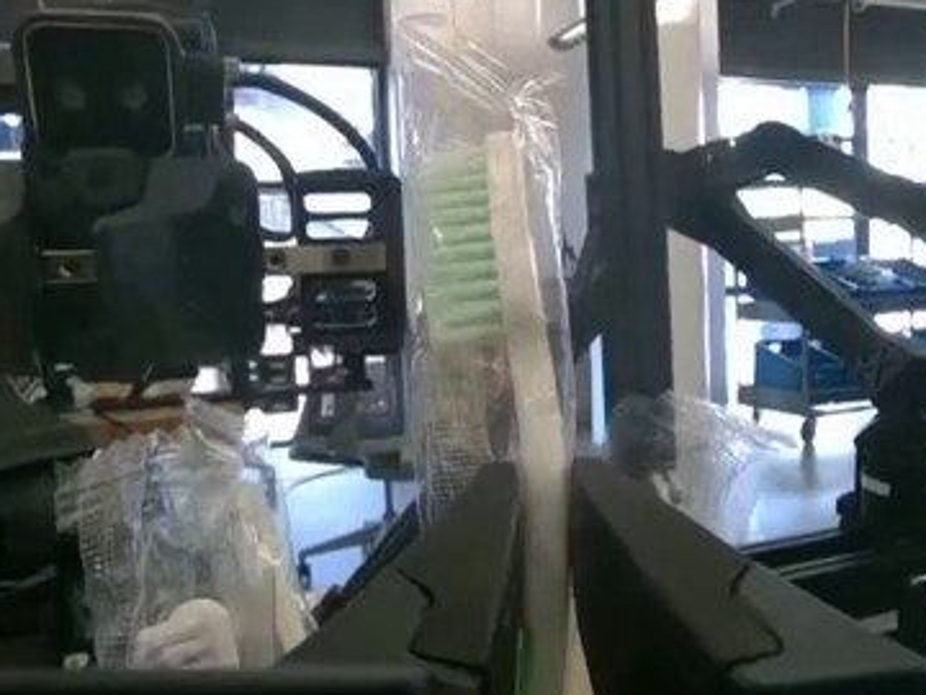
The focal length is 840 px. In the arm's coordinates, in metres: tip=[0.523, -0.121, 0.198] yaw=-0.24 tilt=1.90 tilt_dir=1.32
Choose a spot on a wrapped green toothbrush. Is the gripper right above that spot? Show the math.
Wrapped green toothbrush: at (482, 307)
Going straight down, the gripper lands at: (550, 482)
Offset right in the image ≈ -0.008 m
Offset up in the image ≈ 0.010 m
Image right, in the arm's axes = (cos(yaw), sin(yaw)) = (cos(-0.24), sin(-0.24)) = (0.971, -0.238)
Image up, in the arm's axes = (-sin(yaw), cos(yaw)) = (0.238, 0.971)
Move = offset right × image right + offset up × image up = -0.008 × (0.971, -0.238) + 0.010 × (0.238, 0.971) = (-0.005, 0.012) m
Target = tip + move = (0.523, -0.121) + (-0.005, 0.012) = (0.518, -0.109) m
Distance to move = √((-0.005)² + 0.012²) = 0.013 m
Lined up (within 0.02 m)? 0.013 < 0.02, so yes
